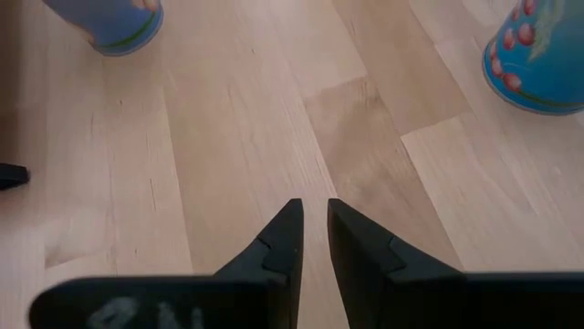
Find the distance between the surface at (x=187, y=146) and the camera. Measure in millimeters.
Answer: 199 millimeters.
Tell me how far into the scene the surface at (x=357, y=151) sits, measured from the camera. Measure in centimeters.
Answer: 18.0 centimeters.
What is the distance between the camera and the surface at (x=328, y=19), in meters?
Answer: The surface at (x=328, y=19) sits about 0.218 meters away.
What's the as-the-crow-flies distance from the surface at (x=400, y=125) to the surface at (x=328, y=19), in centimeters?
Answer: They're about 9.9 centimeters apart.
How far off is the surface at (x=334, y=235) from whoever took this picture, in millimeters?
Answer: Around 93 millimeters.
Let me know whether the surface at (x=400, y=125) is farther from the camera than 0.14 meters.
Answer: yep
